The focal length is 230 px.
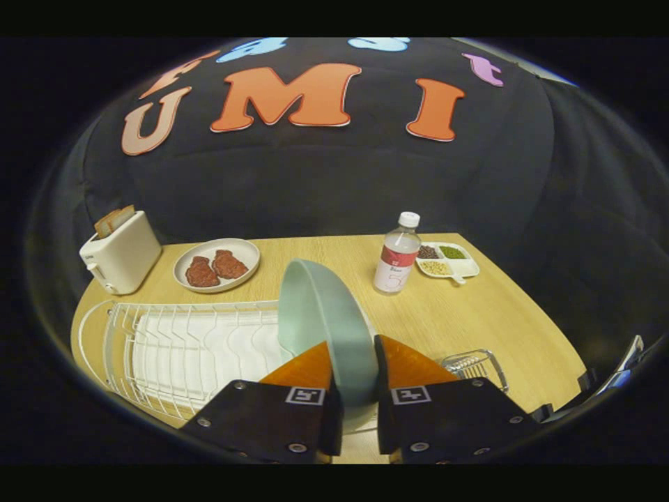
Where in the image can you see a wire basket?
(477, 366)

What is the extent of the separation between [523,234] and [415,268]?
2.003ft

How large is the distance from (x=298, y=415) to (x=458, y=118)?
726mm

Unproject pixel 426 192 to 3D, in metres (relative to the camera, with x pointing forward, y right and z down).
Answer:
(0.608, 0.263, -0.200)

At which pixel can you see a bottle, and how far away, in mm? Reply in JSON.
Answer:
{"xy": [398, 254], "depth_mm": 352}

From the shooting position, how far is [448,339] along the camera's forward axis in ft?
1.063

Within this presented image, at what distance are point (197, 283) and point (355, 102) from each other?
58.2cm

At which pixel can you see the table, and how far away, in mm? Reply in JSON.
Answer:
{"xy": [500, 314], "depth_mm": 368}

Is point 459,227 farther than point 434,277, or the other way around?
point 459,227

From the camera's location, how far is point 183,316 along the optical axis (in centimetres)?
33.9

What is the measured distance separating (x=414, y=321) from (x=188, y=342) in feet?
1.294

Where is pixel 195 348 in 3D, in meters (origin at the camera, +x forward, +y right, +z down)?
(0.285, -0.227, 0.174)

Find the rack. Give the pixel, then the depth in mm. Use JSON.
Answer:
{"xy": [178, 349], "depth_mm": 275}

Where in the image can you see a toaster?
(120, 254)

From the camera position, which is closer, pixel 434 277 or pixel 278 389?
pixel 278 389

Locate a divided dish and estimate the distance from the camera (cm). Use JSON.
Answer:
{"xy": [450, 262], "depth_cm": 50.4}

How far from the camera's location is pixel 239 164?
0.506 m

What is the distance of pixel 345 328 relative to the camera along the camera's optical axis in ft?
0.336

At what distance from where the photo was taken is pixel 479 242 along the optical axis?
0.731 metres

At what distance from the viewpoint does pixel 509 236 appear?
707 mm

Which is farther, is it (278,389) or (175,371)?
(175,371)

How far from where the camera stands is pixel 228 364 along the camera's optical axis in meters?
0.269

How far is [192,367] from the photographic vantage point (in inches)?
9.95
